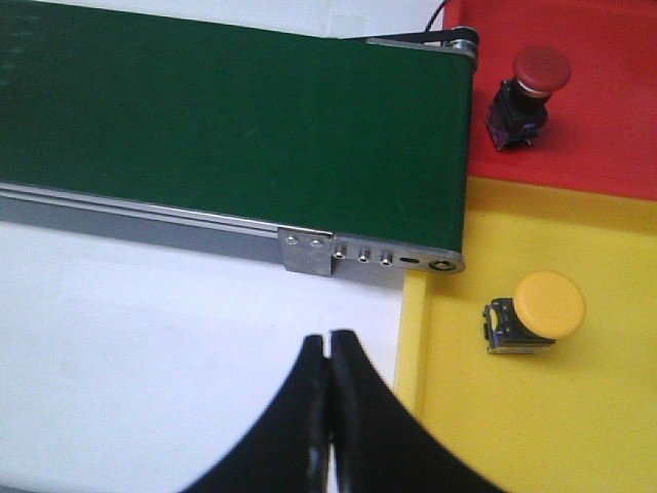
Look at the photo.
* **the point at (x=586, y=19) depth estimate:** 46.2 cm
* **the point at (x=384, y=137) z-depth:** 32.9 cm
* **depth order the point at (x=537, y=41) vs the point at (x=233, y=409) - farther:** the point at (x=537, y=41)
* **the point at (x=424, y=185) range from camera:** 31.5 cm
* **the point at (x=171, y=341) distance from viewpoint:** 34.5 cm
